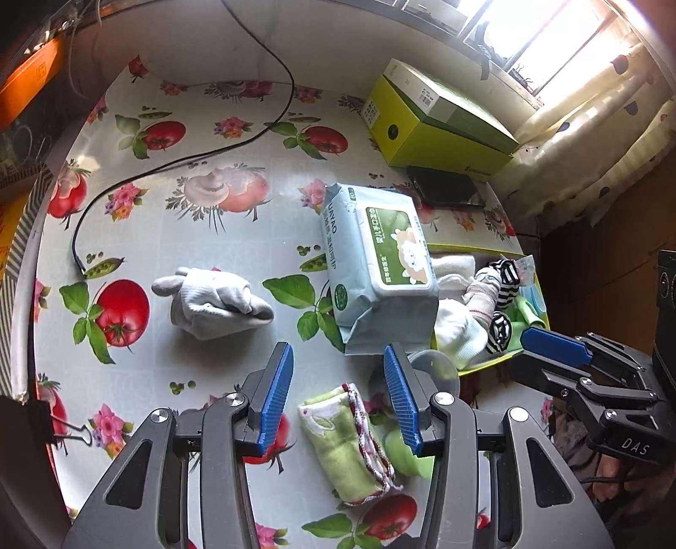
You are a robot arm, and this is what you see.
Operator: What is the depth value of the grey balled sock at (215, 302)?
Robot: 18.4 centimeters
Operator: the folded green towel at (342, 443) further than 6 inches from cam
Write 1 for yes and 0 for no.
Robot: 1
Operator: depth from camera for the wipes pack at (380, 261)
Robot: 21.8 centimeters
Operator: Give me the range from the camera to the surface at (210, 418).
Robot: 6.6 centimeters
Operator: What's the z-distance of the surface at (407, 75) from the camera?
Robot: 28.2 centimeters
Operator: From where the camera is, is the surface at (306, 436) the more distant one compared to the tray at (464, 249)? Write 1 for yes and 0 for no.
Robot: 0
